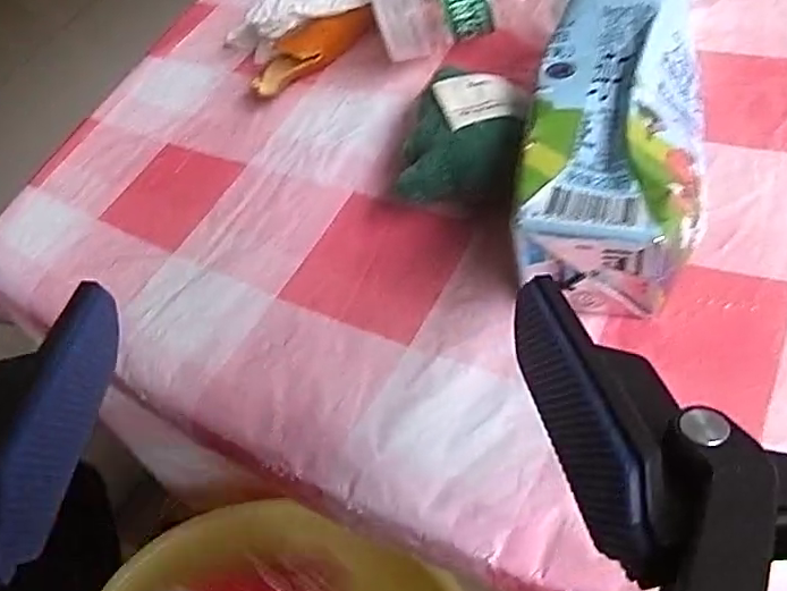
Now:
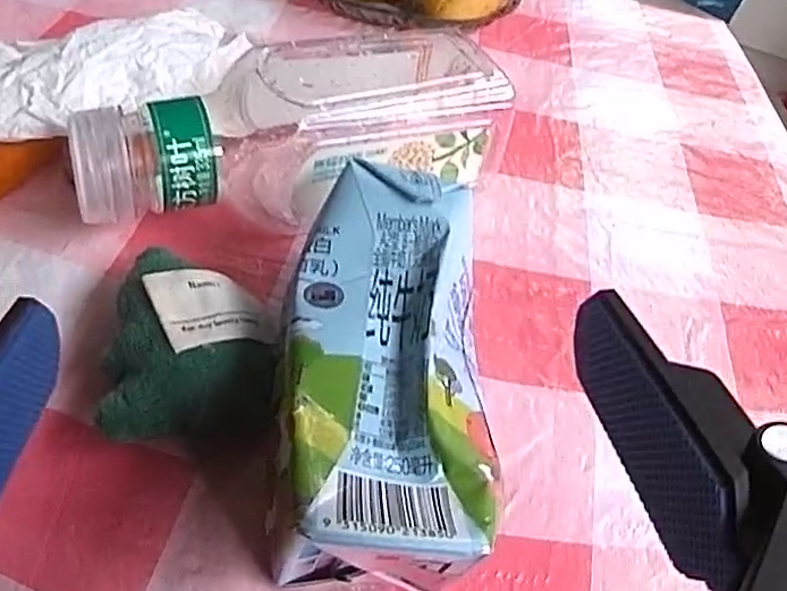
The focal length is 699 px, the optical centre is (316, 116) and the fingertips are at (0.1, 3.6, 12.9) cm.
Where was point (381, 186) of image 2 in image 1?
out of view
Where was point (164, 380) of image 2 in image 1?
[445, 151]
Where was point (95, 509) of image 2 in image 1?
[396, 262]
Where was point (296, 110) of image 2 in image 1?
out of view
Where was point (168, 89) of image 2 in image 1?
out of view
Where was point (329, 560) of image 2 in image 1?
[557, 268]
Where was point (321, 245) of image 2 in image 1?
[561, 36]
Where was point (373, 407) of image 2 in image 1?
[590, 143]
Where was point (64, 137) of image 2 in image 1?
[371, 2]
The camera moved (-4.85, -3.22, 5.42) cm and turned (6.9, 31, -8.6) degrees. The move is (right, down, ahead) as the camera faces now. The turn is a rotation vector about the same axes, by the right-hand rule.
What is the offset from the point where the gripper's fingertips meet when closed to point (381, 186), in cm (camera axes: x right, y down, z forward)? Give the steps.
Same point in image 1: out of view, so can't triangulate
Depth ≈ 21.2 cm
Right of the camera = (x − centre x) × depth ÷ focal length = (381 − 316) × 21.2 ÷ 699 = 2.0 cm
Down from the camera = (y − centre y) × depth ÷ focal length = (186 − 116) × 21.2 ÷ 699 = 2.1 cm
Offset = (right, down, depth) − fingertips = (2.0, 2.1, 21.2) − (0.1, 3.6, 12.9) = (1.9, -1.5, 8.3) cm
If I closed now, would that point be between the fingertips? no
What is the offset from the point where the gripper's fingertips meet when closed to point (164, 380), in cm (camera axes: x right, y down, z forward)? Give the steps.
Same point in image 1: (445, 151)
Lens distortion: too large to triangulate
Depth ≈ 17.3 cm
Right of the camera ≈ -4.0 cm
Down from the camera ≈ 7.0 cm
Offset = (right, down, depth) − fingertips = (-4.0, 7.0, 17.3) − (0.1, 3.6, 12.9) = (-4.1, 3.4, 4.4) cm
If I closed now, would that point be between the fingertips? no
